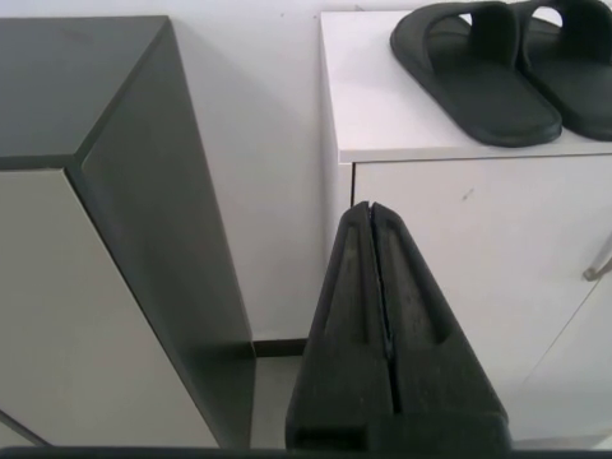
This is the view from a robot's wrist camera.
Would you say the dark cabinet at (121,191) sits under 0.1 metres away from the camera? no
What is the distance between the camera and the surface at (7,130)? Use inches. 10.7 inches
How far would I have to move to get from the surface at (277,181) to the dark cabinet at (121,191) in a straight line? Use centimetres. 27.0 centimetres
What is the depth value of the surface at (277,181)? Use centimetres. 55.4 centimetres
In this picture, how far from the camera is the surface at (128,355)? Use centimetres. 40.2 centimetres
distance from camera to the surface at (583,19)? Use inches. 11.2 inches
